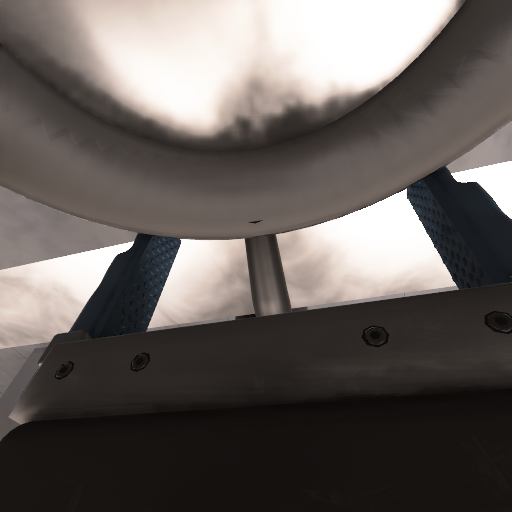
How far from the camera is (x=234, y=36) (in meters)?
0.149

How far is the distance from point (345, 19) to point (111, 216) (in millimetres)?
135

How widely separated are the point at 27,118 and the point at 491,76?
0.194 m

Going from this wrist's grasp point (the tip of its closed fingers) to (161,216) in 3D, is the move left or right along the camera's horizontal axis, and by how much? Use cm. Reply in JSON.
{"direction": "left", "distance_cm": 5.5}

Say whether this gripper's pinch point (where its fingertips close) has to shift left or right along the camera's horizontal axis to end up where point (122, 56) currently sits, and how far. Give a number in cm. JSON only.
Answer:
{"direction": "left", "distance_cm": 7.6}

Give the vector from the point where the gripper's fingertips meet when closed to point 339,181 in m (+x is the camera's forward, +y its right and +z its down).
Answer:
(-0.012, 0.025, -0.008)

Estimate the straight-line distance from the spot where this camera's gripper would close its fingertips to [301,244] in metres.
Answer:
0.083

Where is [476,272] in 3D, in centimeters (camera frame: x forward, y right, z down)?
(8.4, 5.7, 0.4)

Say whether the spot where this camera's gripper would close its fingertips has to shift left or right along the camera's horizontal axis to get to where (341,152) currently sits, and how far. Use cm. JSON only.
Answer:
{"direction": "right", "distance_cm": 2.9}

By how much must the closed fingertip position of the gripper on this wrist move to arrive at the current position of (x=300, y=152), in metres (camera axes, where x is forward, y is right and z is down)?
(0.015, 0.012, -0.029)

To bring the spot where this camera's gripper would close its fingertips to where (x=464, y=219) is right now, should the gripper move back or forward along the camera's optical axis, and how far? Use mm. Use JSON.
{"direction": "back", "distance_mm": 57}

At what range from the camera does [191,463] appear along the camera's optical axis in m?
0.052

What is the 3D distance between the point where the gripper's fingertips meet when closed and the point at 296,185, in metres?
0.011

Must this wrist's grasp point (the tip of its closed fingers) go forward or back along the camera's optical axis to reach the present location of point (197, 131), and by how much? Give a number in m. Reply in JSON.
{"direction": "forward", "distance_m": 0.026}

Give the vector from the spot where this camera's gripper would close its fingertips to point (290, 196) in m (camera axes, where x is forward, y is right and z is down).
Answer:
(-0.005, 0.004, -0.003)

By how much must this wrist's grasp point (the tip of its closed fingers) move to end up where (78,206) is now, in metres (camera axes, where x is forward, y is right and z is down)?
(-0.011, -0.089, 0.003)

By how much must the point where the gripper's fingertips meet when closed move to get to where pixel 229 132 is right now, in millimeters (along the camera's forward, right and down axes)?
(25, -26, -43)

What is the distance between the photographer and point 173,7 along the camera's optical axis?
143 mm

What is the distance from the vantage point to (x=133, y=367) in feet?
0.234

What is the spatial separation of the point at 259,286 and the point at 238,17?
121 mm
